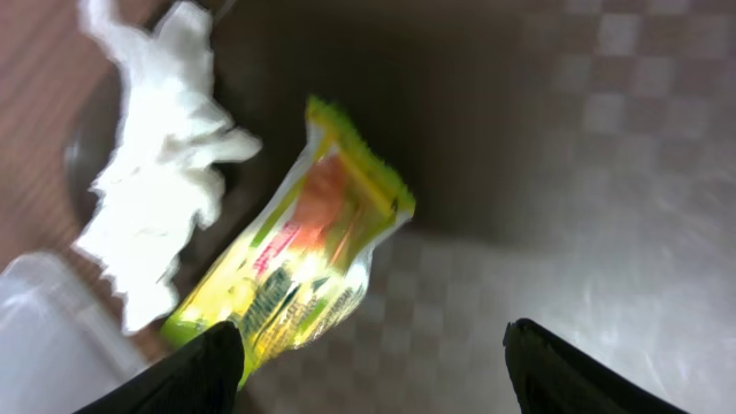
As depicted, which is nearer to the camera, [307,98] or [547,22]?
[547,22]

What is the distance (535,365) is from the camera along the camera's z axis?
85 millimetres

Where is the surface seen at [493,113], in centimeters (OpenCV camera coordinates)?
(4.6, -3.5, 13.8)

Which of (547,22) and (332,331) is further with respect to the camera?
(332,331)

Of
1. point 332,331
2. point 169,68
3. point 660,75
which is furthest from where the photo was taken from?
point 332,331

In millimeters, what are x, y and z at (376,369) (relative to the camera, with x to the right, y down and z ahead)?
(3, 73, 168)

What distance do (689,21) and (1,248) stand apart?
36.0cm

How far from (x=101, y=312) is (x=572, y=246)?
0.24 m

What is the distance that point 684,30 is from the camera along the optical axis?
118mm

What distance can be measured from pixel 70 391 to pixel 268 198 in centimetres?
17.6

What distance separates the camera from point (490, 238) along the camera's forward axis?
145 millimetres

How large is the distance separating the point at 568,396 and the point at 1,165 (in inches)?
11.89

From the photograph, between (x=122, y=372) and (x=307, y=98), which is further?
(x=122, y=372)

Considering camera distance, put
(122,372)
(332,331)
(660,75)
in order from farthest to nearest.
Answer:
(122,372) → (332,331) → (660,75)

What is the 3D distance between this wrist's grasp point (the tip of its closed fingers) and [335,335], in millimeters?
82

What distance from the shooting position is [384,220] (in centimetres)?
13.4

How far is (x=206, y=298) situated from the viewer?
16.5cm

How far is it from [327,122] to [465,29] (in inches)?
2.39

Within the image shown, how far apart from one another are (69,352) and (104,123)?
0.14m

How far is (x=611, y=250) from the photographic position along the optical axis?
0.440 feet

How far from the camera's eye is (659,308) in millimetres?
133

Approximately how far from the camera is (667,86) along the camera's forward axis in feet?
0.40

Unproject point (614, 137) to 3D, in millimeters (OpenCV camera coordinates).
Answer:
(84, -24, 128)

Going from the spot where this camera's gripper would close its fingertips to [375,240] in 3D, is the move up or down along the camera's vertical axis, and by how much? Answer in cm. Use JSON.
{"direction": "up", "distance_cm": 2.1}

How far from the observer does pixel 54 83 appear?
0.647 feet

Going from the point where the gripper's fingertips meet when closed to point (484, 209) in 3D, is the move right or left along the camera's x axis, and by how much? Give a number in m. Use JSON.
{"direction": "right", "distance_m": 0.045}

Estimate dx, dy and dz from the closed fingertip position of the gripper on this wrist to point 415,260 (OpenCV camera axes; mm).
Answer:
(20, -12, 60)
